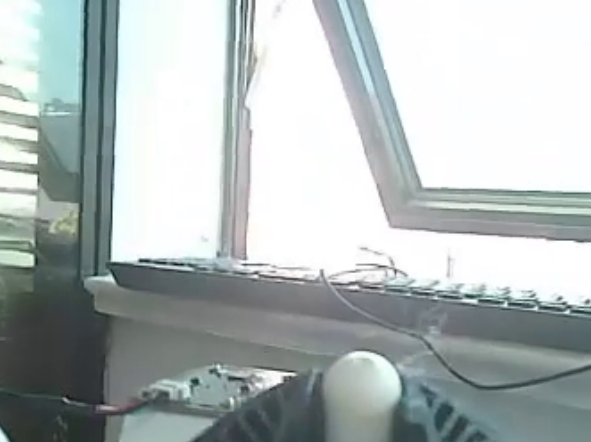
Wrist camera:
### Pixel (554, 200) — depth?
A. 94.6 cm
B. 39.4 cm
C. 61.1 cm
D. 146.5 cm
A

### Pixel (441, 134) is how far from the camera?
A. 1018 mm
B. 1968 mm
A

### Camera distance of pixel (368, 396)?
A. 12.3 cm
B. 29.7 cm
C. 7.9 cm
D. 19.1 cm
A

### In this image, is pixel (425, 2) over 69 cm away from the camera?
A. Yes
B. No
A

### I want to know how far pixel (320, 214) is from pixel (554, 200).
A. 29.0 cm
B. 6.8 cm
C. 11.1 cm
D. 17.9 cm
A

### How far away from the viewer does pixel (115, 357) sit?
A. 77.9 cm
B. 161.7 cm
A

